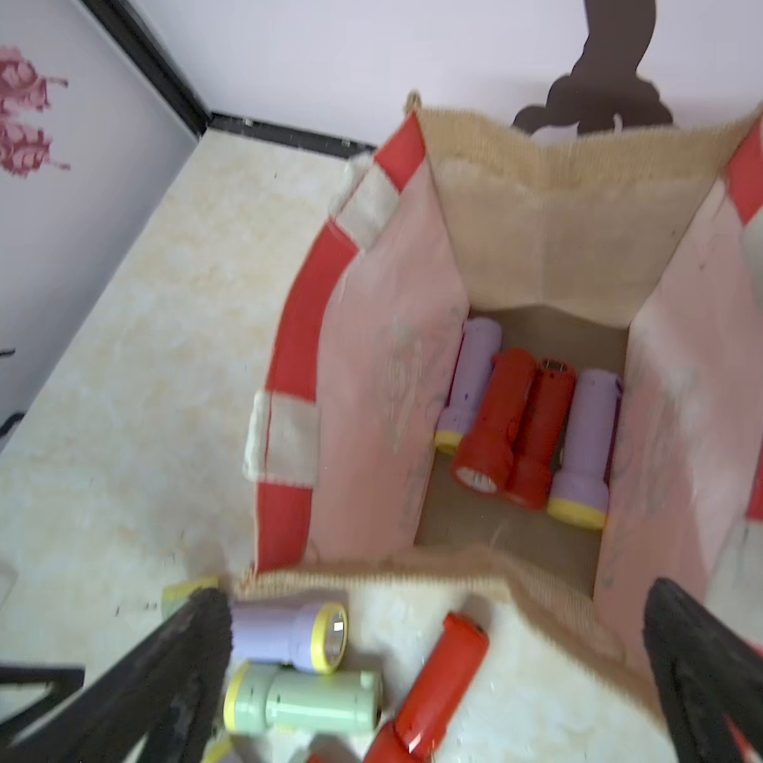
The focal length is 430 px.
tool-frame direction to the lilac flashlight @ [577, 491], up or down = down
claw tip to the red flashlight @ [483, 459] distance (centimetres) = 23.8
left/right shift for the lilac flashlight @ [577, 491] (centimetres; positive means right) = 10.9
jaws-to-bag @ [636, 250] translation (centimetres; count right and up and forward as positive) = (12.9, 2.7, 22.1)
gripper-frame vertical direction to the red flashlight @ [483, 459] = down
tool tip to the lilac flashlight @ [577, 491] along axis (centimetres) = 20.1
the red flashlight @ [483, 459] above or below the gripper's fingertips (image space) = above
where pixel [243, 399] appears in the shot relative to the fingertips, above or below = above
